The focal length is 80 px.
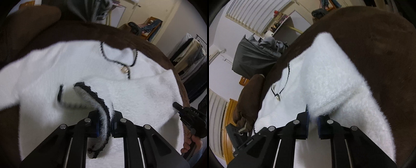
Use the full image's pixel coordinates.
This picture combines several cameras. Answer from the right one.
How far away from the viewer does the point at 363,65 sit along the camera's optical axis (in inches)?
4.43

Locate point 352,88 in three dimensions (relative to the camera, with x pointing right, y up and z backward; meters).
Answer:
(0.058, -0.004, -0.103)

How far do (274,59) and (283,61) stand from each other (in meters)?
0.25

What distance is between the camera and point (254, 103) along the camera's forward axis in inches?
18.16

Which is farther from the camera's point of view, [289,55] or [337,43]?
[289,55]

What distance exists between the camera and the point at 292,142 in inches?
2.01

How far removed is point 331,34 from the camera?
22.4 cm

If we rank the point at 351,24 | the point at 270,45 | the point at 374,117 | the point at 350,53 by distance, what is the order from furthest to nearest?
the point at 270,45, the point at 351,24, the point at 350,53, the point at 374,117

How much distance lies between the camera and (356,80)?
0.10 m

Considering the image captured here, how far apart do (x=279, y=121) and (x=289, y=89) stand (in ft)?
0.34

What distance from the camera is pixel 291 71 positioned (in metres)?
0.27

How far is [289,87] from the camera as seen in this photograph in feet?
0.78

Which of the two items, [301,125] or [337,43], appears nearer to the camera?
[301,125]

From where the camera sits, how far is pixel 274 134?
59 millimetres

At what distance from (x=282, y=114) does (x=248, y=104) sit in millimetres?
429

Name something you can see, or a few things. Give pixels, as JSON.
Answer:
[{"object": "folded sleeve", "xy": [332, 82]}]

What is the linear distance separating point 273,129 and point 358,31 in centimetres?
25.9

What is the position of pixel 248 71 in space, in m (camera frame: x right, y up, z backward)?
(-0.613, 0.140, -0.578)
